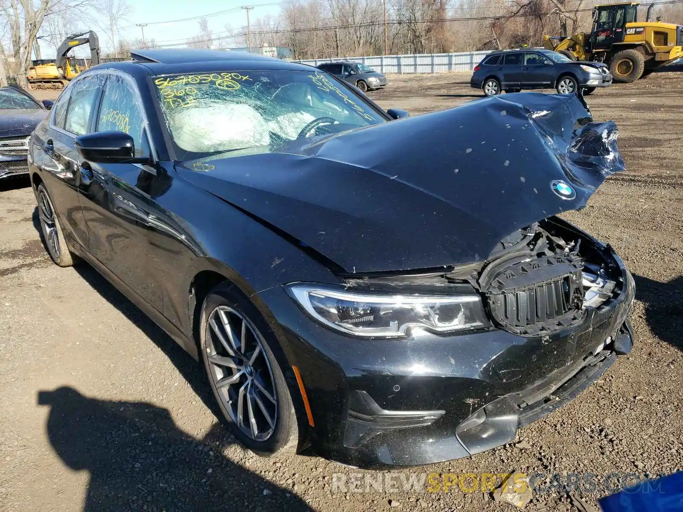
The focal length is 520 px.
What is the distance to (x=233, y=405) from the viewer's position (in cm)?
247

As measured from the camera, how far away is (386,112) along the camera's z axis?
13.2 feet

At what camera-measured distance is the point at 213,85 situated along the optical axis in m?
3.17

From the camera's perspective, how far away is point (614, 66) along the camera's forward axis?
21953 mm

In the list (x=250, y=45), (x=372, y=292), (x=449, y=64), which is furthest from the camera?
(x=250, y=45)

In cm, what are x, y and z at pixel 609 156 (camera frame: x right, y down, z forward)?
(129, -48, 251)

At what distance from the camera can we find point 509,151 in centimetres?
236

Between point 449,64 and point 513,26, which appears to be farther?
point 513,26

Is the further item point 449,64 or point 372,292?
point 449,64

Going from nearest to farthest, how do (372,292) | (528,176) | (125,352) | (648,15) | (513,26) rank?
(372,292) < (528,176) < (125,352) < (648,15) < (513,26)

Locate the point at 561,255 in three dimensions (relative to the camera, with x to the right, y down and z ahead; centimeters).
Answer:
(96, 0, 229)

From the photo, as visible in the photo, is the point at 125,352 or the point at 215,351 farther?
the point at 125,352

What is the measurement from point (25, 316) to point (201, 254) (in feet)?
8.01

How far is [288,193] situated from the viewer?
223cm

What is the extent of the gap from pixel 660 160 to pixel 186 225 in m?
7.76

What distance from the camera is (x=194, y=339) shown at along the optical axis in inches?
102

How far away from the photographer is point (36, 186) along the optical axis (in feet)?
16.2

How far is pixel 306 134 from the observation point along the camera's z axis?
322 centimetres

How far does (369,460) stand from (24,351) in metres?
2.66

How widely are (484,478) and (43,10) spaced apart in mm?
39300

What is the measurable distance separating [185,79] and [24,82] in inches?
1395

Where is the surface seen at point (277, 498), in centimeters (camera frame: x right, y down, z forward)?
(-26, 100, 216)

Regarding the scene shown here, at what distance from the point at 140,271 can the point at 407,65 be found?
4451 centimetres
